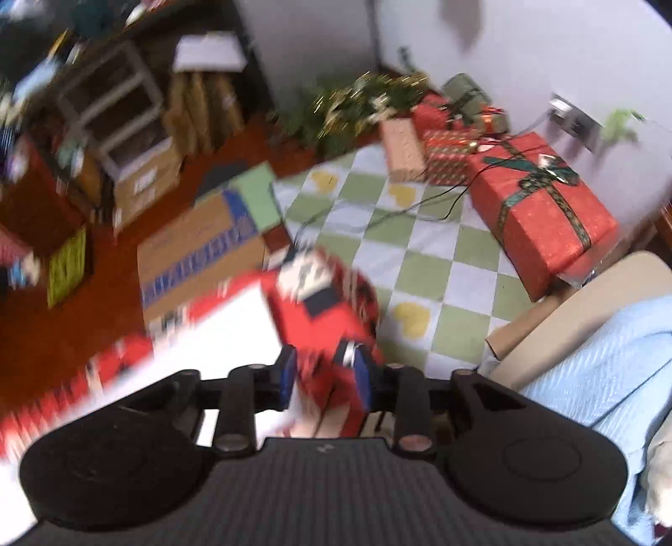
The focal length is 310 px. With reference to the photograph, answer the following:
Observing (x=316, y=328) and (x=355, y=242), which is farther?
(x=355, y=242)

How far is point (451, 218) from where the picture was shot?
2.837 feet

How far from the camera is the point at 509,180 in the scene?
0.641 metres

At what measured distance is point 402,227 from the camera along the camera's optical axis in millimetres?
881

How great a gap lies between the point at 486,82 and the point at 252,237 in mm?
972

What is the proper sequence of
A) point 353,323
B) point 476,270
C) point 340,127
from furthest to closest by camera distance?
point 340,127, point 476,270, point 353,323

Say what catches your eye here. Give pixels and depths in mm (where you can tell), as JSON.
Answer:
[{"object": "light blue garment", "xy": [605, 360]}, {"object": "checkered rug", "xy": [402, 251], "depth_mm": 847}]

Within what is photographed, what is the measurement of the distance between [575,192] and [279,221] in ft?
2.841

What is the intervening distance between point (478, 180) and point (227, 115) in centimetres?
109.0

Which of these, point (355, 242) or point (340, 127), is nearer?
point (355, 242)

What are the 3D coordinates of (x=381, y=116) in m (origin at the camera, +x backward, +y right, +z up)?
(-1.056, 0.195, 0.611)

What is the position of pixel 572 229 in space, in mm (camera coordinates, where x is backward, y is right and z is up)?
(-540, 542, 112)

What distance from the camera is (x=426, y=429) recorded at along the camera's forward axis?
0.203 feet

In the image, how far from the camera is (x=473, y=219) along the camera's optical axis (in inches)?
33.41

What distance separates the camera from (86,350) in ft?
2.964

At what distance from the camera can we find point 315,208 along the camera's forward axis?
0.972 metres

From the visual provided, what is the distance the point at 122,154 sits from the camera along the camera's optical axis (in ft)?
4.177

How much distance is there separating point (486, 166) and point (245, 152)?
0.965 metres
